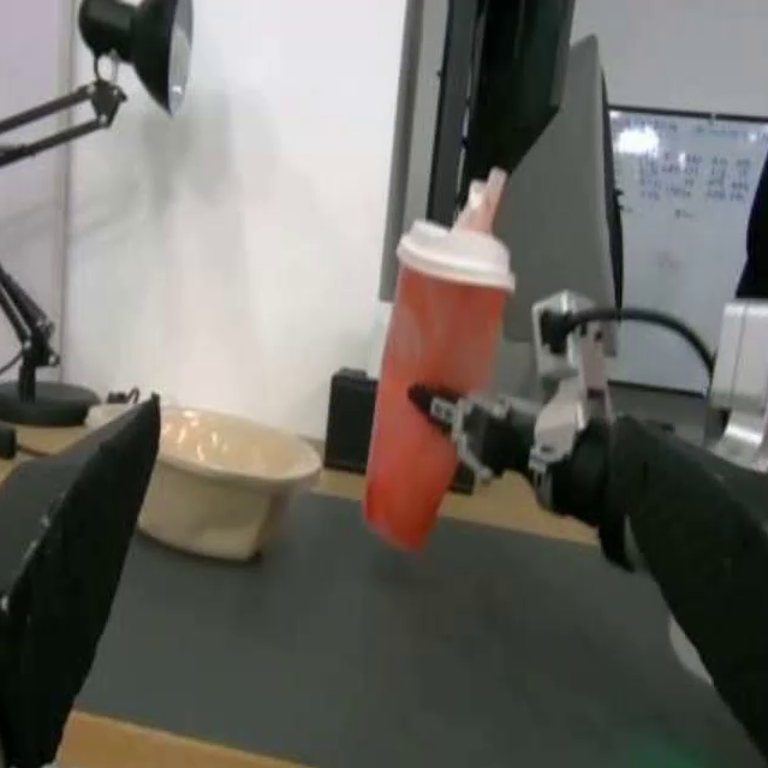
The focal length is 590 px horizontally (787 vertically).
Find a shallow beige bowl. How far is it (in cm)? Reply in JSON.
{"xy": [228, 472], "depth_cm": 42.4}
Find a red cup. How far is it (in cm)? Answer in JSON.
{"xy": [457, 280], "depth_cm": 43.1}
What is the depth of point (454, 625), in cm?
42.7
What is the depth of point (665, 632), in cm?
46.3
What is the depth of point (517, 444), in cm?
42.6
